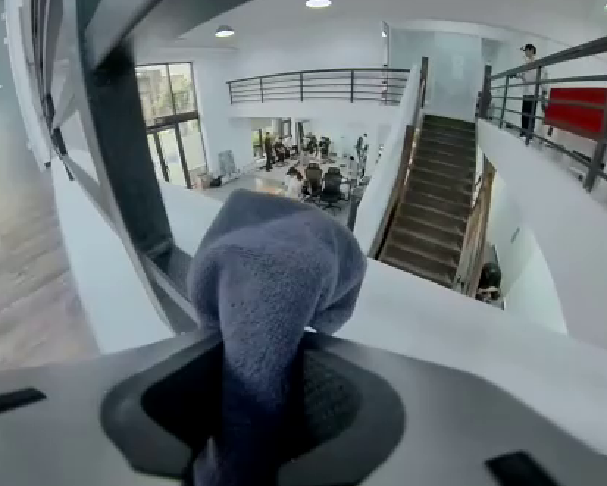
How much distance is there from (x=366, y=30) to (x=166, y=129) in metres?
6.434

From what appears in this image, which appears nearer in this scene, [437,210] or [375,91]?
[437,210]

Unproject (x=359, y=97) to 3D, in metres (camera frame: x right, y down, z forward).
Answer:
(1.594, -3.694, 5.110)

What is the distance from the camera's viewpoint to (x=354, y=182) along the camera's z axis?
6.380 metres

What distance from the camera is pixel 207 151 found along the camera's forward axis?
275.83 inches

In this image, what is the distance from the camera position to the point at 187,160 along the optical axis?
6672 mm

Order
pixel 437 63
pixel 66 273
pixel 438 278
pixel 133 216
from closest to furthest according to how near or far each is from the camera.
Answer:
pixel 133 216 < pixel 66 273 < pixel 438 278 < pixel 437 63

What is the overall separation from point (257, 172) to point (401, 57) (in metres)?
6.641

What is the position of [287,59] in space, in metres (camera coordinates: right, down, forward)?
(-0.239, -5.385, 5.295)

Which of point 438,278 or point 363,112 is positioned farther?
point 363,112

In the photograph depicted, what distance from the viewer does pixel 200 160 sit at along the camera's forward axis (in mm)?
7126

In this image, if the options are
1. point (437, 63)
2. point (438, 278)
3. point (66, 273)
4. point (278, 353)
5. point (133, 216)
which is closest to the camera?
point (278, 353)

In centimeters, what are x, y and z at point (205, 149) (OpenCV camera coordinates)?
(-347.6, -340.7, 699.0)

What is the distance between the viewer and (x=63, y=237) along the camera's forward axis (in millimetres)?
511

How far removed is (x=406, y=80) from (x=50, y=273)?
644.1 cm

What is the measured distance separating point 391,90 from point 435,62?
192.9 cm

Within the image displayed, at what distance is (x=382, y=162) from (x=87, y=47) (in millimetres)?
2637

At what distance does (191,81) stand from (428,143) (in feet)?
23.714

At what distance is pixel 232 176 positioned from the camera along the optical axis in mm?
8062

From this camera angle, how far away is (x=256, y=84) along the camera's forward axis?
608.4 cm

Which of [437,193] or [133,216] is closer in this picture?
[133,216]

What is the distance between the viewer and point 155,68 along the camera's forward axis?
14.580 ft

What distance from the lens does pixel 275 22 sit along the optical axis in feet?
14.998
